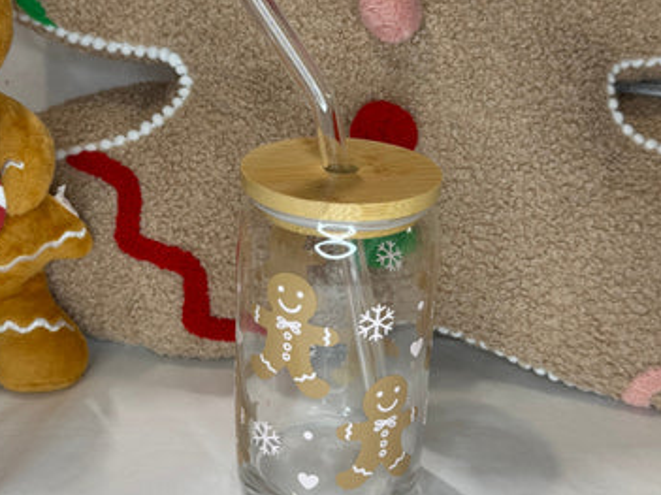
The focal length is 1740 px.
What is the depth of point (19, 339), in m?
0.770
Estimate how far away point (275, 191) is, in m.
0.629
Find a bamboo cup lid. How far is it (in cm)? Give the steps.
Position in the image: (341, 192)
Endpoints: (243, 175), (439, 187)
Apparent size = sqrt((439 - 243)^2 + (187 - 175)^2) = 196 px
Physical size ≈ 7.2 cm
Depth = focal length * physical size / apparent size = 1740 * 7.2 / 196 = 63.9 cm
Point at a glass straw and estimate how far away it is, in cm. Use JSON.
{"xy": [326, 138], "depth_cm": 65.5}
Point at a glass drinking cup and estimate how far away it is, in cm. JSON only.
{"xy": [334, 330], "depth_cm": 66.0}
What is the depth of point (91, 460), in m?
0.725
